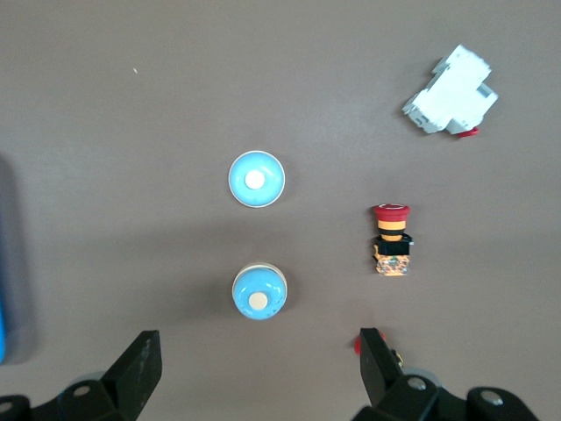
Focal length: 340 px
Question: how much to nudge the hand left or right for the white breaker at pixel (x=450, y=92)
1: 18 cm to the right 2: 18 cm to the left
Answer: 1: 18 cm to the right

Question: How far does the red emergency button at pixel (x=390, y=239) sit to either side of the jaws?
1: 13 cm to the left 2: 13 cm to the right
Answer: 2: 13 cm to the right

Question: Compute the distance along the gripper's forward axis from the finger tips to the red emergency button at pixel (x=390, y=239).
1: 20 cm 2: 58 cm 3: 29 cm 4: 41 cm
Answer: 1: 20 cm

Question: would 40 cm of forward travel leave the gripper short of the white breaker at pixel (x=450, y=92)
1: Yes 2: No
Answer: 2: No

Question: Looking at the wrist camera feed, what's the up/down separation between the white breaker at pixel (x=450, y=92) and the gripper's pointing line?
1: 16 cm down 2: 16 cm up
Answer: 2: 16 cm up

